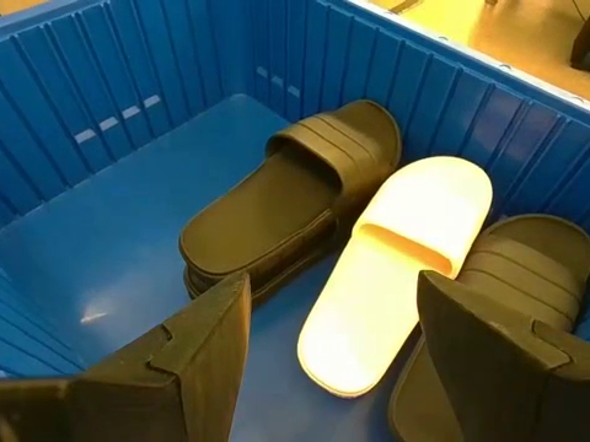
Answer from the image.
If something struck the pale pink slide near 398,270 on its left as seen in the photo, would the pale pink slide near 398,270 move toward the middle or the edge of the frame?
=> the edge
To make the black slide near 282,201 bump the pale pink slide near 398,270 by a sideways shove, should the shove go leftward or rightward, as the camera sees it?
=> rightward
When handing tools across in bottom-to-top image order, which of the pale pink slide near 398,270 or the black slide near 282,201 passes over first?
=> the pale pink slide
